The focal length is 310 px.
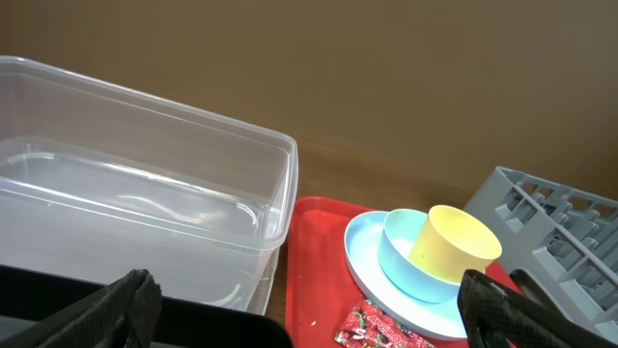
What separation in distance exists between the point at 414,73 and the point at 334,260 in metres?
0.380

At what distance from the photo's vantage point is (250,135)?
1.166 ft

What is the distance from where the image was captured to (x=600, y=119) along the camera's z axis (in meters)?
0.603

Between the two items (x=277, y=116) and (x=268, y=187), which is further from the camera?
(x=277, y=116)

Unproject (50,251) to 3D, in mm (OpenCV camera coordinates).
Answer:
(-216, 64, 259)

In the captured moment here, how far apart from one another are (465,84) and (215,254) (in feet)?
1.778

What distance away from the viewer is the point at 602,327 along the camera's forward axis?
1.035ft

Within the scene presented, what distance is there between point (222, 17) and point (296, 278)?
43.4 centimetres

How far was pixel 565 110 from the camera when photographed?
595 millimetres

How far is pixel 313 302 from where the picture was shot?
30.0cm

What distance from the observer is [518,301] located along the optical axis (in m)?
0.071

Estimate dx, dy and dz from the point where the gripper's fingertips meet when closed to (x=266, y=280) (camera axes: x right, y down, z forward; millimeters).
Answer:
(-39, 67, 203)

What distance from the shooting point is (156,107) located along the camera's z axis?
0.348 m

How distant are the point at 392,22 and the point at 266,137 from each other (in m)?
0.325

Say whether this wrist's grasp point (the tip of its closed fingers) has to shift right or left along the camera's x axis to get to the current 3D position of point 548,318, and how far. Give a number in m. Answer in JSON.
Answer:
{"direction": "right", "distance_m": 0.050}

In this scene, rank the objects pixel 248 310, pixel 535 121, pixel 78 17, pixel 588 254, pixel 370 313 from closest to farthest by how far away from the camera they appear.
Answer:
pixel 248 310 → pixel 370 313 → pixel 588 254 → pixel 78 17 → pixel 535 121

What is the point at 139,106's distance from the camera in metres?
0.349

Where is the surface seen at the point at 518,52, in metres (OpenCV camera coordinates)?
(0.365, -0.213, 0.541)

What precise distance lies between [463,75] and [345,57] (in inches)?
8.54

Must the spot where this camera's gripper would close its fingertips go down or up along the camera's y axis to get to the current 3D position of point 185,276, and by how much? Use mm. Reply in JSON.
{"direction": "down", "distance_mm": 56}

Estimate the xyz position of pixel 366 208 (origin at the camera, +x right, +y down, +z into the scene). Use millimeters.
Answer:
(82, 48, 449)

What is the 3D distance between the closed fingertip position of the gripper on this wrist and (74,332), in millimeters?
57

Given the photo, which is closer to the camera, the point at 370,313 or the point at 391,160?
the point at 370,313

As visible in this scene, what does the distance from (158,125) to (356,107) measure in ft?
1.179

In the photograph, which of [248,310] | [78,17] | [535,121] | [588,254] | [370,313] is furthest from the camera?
[535,121]

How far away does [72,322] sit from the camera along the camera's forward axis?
6.3 centimetres

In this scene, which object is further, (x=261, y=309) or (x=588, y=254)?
(x=588, y=254)
